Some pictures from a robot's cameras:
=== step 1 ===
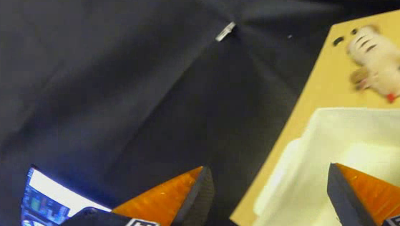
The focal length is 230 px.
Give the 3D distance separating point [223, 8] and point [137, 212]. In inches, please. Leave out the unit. 41.2
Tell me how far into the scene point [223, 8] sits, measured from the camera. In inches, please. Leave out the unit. 37.9
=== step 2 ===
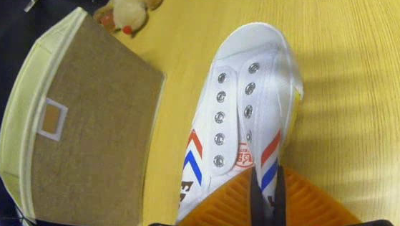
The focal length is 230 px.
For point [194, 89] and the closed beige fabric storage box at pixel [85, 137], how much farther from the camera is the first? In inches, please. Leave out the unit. 3.3
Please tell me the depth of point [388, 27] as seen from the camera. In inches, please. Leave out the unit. 7.5
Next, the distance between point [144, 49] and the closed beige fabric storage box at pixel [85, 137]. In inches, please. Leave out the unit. 10.1
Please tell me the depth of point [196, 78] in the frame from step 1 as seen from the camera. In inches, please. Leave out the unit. 38.3
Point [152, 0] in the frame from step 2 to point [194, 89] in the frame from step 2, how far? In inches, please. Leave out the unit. 12.2
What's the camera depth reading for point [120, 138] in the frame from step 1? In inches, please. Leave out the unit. 34.5
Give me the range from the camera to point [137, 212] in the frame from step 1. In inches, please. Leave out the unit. 4.1
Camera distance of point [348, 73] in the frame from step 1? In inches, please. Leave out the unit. 21.7
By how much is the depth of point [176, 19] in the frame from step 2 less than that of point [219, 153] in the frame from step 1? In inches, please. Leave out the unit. 22.2
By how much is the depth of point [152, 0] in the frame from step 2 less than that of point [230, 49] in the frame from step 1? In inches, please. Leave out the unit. 21.2
